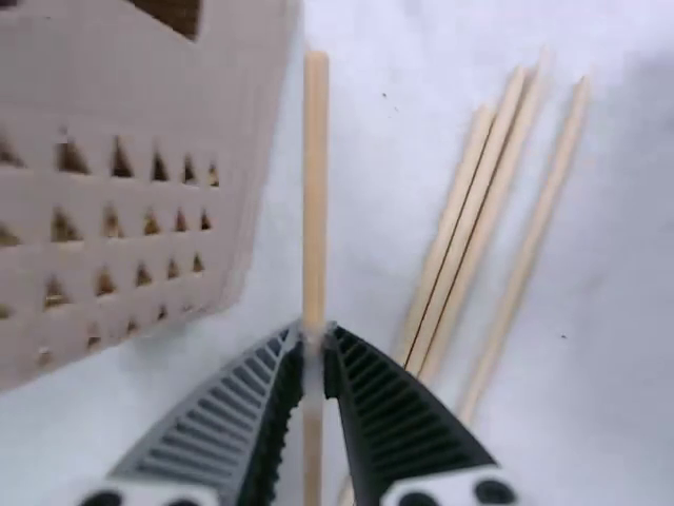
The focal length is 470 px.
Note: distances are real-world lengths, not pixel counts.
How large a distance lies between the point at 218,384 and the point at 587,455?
0.145 metres

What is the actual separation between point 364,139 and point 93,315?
0.370ft

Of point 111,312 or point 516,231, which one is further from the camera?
point 516,231

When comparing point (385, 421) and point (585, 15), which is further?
point (585, 15)

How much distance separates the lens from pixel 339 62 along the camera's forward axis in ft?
0.598

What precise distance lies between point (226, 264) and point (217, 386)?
9.3 centimetres

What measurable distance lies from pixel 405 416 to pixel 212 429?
0.125 ft

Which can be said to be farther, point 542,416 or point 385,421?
point 542,416

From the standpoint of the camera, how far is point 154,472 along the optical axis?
8.1cm

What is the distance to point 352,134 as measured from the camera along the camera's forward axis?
0.605 feet

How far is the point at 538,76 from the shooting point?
167 millimetres

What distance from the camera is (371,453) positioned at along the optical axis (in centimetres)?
9.0

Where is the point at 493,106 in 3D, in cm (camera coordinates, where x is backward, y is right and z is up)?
(-17.1, 5.6, 5.3)

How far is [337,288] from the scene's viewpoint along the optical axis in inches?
7.59

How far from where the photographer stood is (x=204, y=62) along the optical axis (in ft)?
0.427

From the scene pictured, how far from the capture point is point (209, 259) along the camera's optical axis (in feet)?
0.567

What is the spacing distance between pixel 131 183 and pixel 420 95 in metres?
0.109

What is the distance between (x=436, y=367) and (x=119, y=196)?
12.9 centimetres

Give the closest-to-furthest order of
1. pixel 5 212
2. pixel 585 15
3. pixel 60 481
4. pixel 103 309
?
pixel 5 212, pixel 103 309, pixel 585 15, pixel 60 481

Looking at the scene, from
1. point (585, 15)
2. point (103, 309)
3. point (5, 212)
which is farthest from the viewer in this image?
point (585, 15)

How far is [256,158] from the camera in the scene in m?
0.183

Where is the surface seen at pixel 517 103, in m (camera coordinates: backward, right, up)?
(-0.170, 0.064, 0.053)

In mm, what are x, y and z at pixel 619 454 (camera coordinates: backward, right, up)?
(-172, 102, -72)
